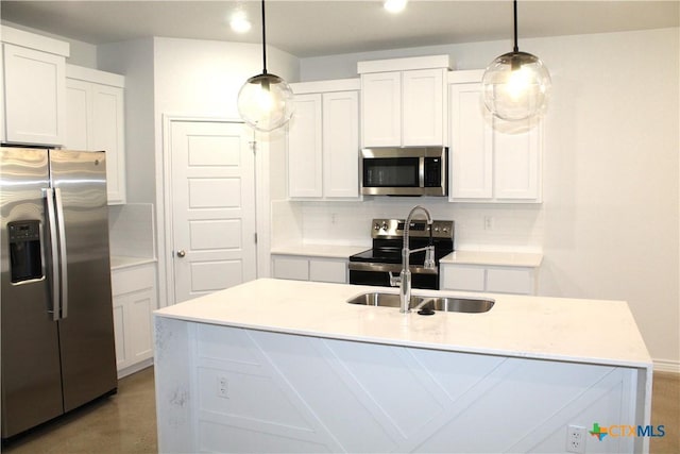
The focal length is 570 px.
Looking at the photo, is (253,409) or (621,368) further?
(253,409)

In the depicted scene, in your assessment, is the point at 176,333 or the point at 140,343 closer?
the point at 176,333

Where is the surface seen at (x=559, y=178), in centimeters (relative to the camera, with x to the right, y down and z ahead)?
(176, -39, 458)

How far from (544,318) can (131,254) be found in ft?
11.0

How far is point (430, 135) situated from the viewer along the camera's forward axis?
4.54 m

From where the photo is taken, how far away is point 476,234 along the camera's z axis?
15.8ft

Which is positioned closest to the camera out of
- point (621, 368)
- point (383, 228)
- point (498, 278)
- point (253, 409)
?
point (621, 368)

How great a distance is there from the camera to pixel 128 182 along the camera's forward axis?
4645mm

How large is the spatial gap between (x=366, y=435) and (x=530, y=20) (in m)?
3.11

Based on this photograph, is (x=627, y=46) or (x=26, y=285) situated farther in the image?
(x=627, y=46)

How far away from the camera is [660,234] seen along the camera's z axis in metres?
4.38

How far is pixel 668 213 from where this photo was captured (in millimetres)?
4344

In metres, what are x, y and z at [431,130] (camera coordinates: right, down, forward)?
(0.73, -0.77, 4.53)

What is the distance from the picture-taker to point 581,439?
2223mm

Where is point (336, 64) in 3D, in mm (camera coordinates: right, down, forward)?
(-34, -1485, 5211)

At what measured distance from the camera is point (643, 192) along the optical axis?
439 centimetres

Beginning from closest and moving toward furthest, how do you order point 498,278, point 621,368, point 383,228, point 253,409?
point 621,368, point 253,409, point 498,278, point 383,228

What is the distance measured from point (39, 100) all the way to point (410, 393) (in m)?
2.98

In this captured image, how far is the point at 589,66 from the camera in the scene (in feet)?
14.6

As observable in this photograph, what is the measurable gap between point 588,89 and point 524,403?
306 centimetres

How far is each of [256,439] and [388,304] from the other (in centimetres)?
95

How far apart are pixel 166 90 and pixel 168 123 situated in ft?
0.84

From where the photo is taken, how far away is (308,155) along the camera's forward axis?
16.5 feet
